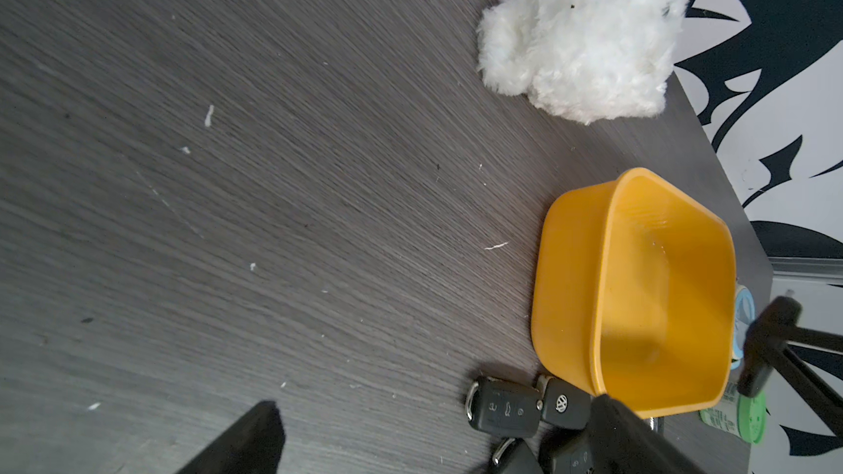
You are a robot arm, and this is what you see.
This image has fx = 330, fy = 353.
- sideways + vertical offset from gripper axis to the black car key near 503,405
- Go 5.0 centimetres to the right and 11.4 centimetres down.
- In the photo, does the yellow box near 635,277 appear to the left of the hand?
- No.
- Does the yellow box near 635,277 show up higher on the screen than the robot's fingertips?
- Yes.
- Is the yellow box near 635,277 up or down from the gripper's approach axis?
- For pointing at the yellow box near 635,277, the required vertical shift in the end effector's frame is down.
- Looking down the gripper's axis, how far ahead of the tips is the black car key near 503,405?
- Approx. 9.2 centimetres.
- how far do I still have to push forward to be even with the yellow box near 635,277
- Around 22.4 centimetres to go.
